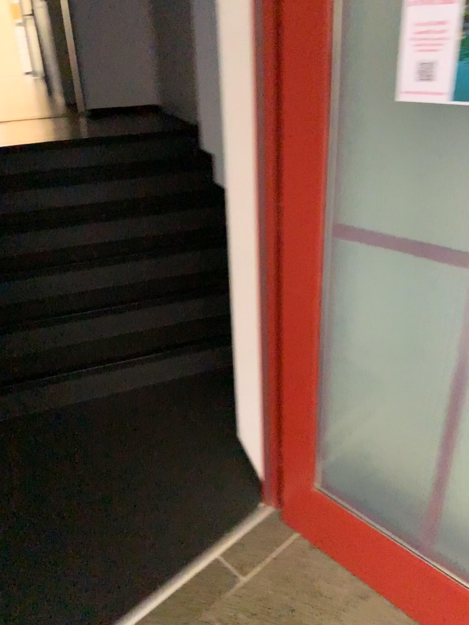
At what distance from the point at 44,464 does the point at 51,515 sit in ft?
0.94

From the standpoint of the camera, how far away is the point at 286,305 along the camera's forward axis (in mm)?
1532

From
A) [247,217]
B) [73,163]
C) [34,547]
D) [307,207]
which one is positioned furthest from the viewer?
[73,163]

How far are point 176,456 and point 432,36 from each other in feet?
5.76

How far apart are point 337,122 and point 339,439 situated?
3.02 ft

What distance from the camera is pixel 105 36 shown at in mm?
4215

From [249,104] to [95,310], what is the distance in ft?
5.28

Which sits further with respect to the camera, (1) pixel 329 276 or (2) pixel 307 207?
(1) pixel 329 276

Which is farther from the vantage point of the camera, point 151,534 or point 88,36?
point 88,36

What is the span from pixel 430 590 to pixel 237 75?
1547 mm

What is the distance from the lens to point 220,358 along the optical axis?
270cm

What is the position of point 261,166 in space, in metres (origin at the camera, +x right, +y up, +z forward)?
(0.08, 0.39, 1.45)

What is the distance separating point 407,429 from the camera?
1.38m

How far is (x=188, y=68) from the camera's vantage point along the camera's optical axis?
3756mm

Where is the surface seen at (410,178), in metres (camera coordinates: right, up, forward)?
(0.46, 0.33, 1.36)

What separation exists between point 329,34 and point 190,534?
5.21 ft

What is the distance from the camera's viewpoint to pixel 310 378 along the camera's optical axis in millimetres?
1537

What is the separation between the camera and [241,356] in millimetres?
2023

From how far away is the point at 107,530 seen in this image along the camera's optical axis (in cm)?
185

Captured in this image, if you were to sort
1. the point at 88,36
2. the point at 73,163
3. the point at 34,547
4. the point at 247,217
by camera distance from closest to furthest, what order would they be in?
the point at 247,217
the point at 34,547
the point at 73,163
the point at 88,36

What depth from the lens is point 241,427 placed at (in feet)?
7.05

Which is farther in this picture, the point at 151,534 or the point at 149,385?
the point at 149,385

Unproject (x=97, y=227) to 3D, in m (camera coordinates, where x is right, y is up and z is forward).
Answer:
(-0.79, 0.46, 3.05)
